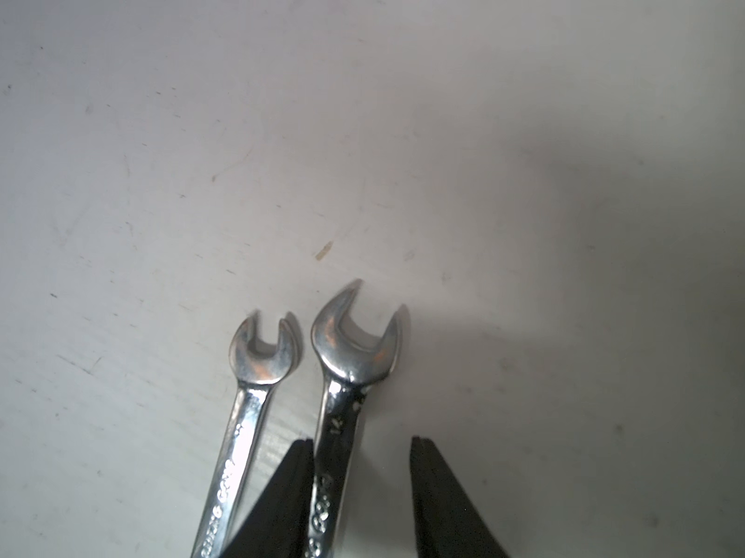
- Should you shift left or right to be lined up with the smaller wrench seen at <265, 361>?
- Left for the smaller wrench seen at <265, 361>.
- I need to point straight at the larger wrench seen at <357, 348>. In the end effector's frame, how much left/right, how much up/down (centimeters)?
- Move the gripper 0.1 centimeters to the left and 2.2 centimeters up.
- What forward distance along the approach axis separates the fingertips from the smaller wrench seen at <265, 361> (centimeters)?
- It's 1.9 centimeters.
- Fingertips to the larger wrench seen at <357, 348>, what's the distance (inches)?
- 1.2 inches away.
